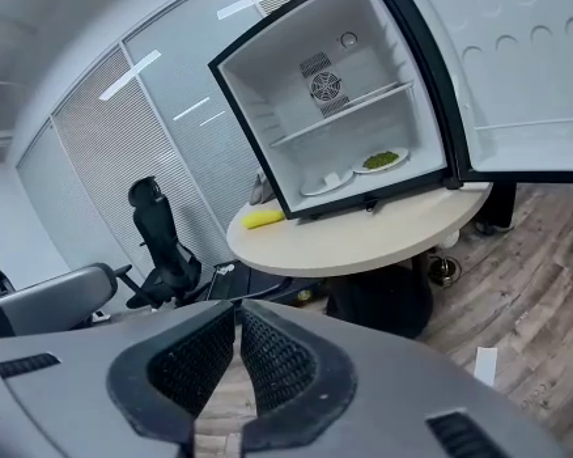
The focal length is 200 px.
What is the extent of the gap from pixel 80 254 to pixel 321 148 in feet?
8.969

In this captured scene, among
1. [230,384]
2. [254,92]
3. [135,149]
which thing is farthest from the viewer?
[135,149]

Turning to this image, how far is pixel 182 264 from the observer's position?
4.103 ft

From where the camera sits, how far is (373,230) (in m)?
0.403

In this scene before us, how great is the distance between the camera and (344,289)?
2.580ft

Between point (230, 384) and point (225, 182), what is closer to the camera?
point (230, 384)

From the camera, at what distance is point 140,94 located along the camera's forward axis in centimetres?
107.4

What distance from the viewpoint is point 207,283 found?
1.499 m

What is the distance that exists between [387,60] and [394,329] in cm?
104.5

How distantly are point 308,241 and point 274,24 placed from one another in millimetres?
486

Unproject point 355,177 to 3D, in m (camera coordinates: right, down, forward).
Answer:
(0.181, -0.130, 0.508)

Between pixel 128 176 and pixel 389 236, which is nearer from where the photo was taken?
pixel 389 236

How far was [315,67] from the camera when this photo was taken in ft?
1.567

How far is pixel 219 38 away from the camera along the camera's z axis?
40.19 inches

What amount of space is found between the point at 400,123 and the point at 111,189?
2089 millimetres

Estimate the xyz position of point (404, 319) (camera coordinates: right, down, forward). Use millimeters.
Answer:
(589, 443, 914)

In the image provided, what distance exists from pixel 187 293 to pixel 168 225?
0.524m

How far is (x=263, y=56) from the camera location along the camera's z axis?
1.317ft

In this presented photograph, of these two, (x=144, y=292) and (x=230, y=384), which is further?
(x=144, y=292)

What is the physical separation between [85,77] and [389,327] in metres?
2.915

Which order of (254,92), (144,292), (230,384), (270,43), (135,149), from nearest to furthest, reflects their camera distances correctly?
1. (270,43)
2. (254,92)
3. (230,384)
4. (144,292)
5. (135,149)

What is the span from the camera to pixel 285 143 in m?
0.585

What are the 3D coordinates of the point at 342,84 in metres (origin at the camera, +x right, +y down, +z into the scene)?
(0.179, -0.404, 0.490)
